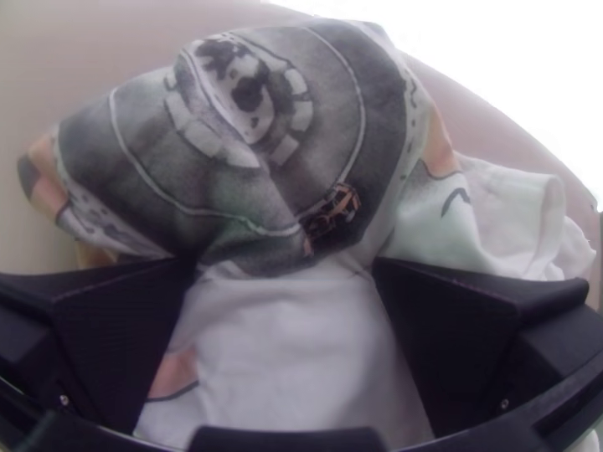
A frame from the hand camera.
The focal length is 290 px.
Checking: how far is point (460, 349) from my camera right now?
0.059 m
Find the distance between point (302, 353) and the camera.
0.092 m
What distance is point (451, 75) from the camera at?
0.177 m
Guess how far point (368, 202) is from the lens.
0.097 m
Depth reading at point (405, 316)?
0.087 m
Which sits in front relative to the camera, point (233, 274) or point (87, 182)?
point (87, 182)
